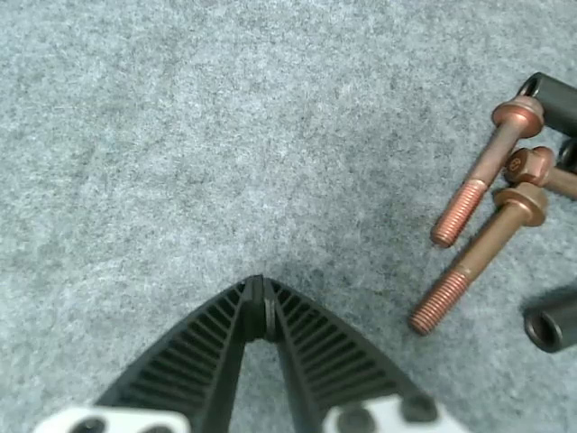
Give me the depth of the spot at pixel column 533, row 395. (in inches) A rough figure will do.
6 inches

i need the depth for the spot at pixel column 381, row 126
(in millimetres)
180 millimetres

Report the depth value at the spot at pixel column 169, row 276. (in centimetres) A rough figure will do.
15 centimetres

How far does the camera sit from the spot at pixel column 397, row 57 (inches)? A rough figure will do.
8 inches

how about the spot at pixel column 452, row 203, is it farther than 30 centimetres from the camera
no

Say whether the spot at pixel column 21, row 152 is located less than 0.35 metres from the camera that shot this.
yes

